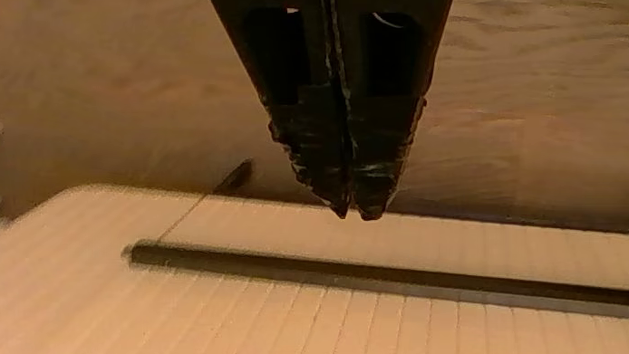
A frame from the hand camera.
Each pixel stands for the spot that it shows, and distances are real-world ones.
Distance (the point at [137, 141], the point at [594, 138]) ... 55.9 centimeters
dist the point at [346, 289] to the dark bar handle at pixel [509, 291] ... 12.9 centimeters
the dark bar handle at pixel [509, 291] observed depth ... 43.8 centimeters
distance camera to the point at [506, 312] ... 43.1 centimeters
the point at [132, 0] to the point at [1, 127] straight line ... 26.0 centimeters
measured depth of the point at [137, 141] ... 77.4 centimeters
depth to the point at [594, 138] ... 63.1 centimeters
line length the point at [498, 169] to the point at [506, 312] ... 27.7 centimeters
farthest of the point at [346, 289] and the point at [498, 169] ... the point at [498, 169]
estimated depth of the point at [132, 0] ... 70.3 centimeters
